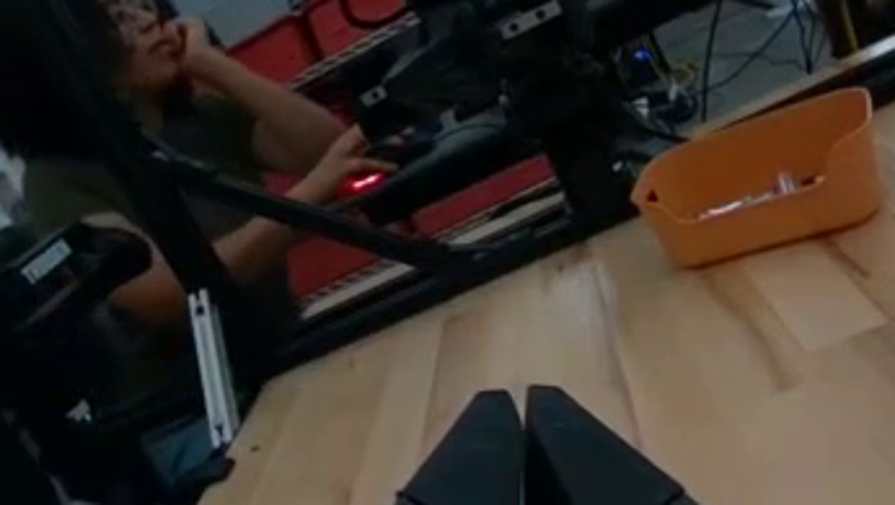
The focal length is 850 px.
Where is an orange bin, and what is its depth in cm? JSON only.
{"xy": [741, 213], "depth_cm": 53.7}
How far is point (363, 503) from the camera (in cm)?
51.2
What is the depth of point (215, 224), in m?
0.821
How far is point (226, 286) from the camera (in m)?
0.791
